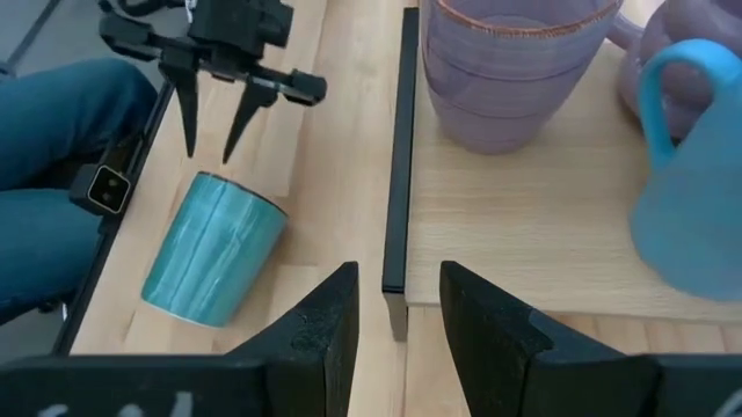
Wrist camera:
<question>Is the breadth of the ribbed teal mug seen at (227, 225) smaller than 0.2 meters? Return JSON.</question>
<answer>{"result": true}</answer>
<question>Which has more distance from the camera: the ribbed teal mug seen at (227, 225) or the lilac mug seen at (508, 50)? Return JSON.</question>
<answer>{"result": "ribbed teal mug"}</answer>
<question>If I'm looking through this camera, how far away is the handle seen at (699, 52) (metres)? Return JSON.</question>
<answer>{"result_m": 0.155}</answer>
